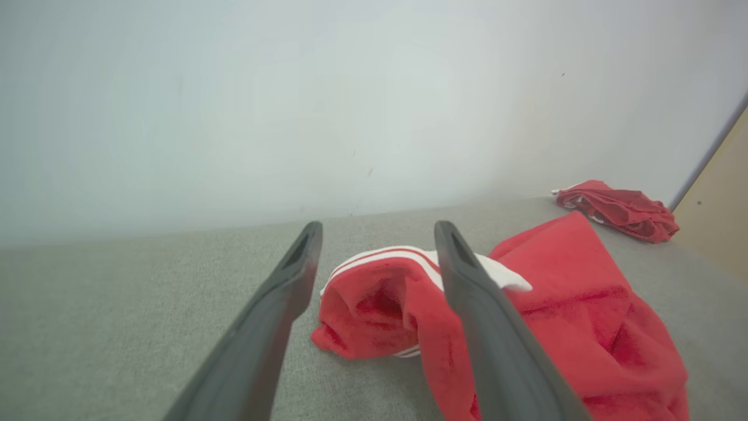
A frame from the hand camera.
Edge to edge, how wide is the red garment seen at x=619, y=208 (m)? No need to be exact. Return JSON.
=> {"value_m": 0.06}
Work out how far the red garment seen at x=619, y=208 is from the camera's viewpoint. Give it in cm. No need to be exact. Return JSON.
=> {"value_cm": 41}
